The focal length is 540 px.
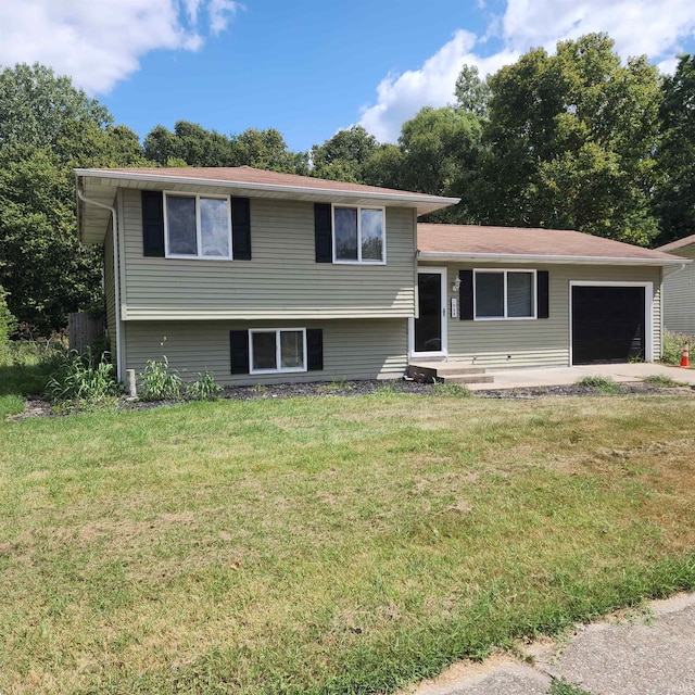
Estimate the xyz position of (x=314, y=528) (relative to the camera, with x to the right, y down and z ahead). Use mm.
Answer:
(-218, 1188, 3551)

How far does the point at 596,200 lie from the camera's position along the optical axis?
2423 cm

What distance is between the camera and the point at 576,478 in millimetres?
4461

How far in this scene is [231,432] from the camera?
633 centimetres

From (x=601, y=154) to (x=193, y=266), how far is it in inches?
802

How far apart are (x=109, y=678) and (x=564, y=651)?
1893 mm

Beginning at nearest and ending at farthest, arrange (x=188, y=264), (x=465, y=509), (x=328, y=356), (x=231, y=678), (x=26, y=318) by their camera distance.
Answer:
(x=231, y=678) < (x=465, y=509) < (x=188, y=264) < (x=328, y=356) < (x=26, y=318)

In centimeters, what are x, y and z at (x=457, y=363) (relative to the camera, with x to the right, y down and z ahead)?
(247, 35, 1209)

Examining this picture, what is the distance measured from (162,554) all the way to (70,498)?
136 centimetres

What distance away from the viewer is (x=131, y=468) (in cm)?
489

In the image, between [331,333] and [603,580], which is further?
[331,333]

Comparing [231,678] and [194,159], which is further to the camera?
[194,159]

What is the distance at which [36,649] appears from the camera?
2332 mm

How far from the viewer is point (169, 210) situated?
9469 mm

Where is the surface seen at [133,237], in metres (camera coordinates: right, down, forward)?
(-3.65, -1.88, 9.21)

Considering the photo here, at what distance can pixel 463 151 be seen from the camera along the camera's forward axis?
30.3 metres

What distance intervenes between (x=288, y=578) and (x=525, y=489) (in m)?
2.15

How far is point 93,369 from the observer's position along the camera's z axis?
10148 mm

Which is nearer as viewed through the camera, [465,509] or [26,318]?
[465,509]

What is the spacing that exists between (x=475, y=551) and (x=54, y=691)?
2.19 m

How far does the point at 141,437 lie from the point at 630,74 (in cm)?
2729

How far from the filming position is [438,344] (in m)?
12.2

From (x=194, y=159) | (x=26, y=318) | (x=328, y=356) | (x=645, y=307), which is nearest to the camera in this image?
(x=328, y=356)
